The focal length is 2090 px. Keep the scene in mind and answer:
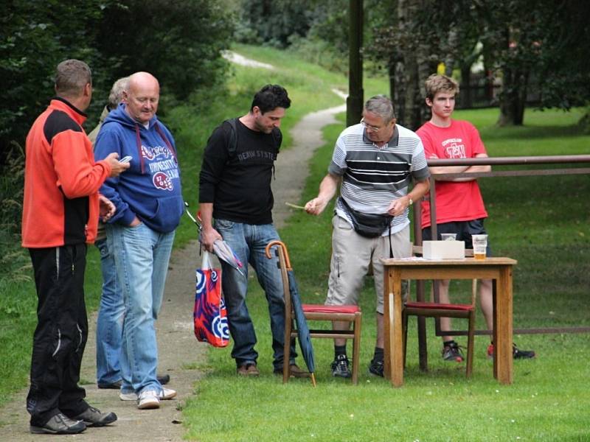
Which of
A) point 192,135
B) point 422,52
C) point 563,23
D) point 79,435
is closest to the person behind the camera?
point 79,435

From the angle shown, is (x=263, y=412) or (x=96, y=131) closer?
(x=263, y=412)

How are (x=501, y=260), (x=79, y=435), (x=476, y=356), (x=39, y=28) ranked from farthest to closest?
(x=39, y=28) → (x=476, y=356) → (x=501, y=260) → (x=79, y=435)

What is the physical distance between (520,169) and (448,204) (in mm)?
35175

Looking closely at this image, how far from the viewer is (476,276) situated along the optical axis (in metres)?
14.1

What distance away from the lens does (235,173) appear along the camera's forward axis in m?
14.8

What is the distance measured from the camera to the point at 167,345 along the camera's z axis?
17.9m

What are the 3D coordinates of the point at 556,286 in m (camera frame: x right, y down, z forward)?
(2.97, 0.75, 23.76)

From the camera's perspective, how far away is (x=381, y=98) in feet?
47.2

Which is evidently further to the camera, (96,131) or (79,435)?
(96,131)

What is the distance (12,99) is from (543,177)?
74.9 ft

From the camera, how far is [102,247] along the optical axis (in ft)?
46.4

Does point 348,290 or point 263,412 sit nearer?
point 263,412

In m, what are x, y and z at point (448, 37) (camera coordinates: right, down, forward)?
(2.52, -3.02, 34.28)

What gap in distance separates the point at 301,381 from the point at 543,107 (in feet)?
100

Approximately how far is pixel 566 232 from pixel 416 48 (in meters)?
5.57

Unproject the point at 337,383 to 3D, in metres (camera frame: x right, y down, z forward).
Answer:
(0.29, 1.13, 14.49)

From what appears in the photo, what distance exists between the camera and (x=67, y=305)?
39.1 feet

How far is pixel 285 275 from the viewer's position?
14.3 meters

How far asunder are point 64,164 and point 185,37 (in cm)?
3681

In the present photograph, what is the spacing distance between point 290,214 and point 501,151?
65.3ft

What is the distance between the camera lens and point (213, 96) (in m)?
64.7

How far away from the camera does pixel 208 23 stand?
49.2 meters
